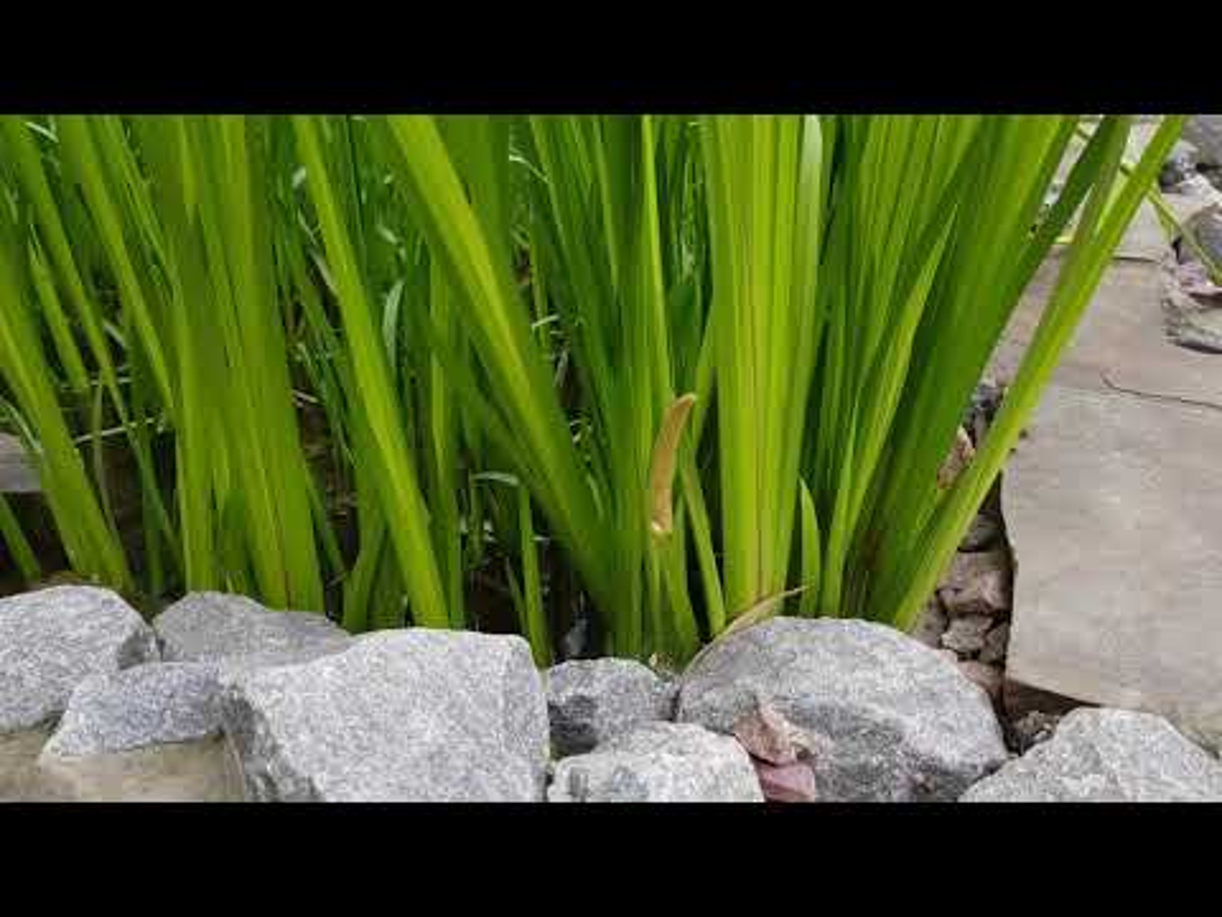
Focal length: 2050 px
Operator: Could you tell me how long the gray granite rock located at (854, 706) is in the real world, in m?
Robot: 0.19 meters.
